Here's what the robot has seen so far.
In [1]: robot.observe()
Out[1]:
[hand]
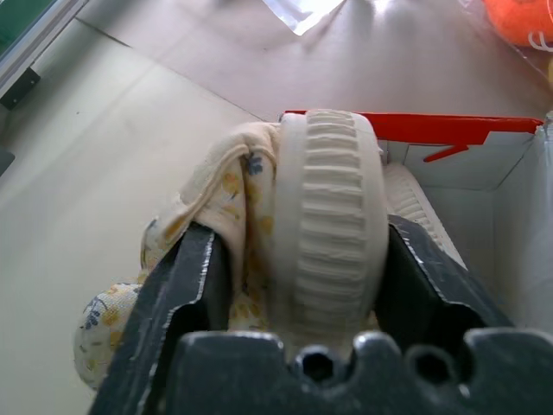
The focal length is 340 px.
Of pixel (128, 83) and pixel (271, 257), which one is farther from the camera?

pixel (128, 83)

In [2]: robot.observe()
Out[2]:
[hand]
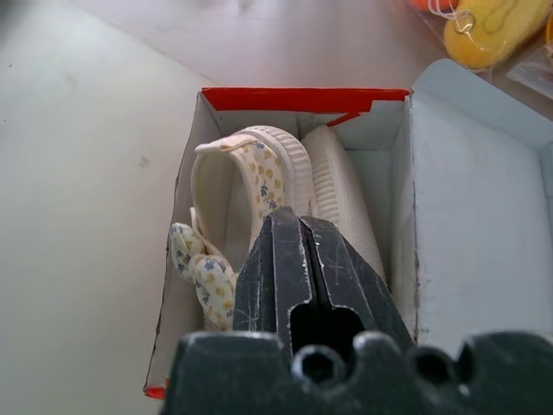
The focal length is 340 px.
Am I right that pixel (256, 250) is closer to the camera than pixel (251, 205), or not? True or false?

True

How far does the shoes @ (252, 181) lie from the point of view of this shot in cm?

18.6

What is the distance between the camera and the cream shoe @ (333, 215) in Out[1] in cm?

7.2

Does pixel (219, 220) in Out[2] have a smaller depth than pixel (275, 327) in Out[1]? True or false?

False

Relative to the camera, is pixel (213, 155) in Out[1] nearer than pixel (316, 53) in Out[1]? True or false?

True

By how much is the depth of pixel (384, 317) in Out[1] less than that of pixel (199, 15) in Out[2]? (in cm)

27.4

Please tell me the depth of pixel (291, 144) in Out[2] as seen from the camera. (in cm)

20.6

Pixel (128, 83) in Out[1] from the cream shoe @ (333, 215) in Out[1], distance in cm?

36.0

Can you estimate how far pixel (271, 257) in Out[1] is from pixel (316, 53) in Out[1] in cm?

30.1

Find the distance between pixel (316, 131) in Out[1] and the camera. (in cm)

8.3

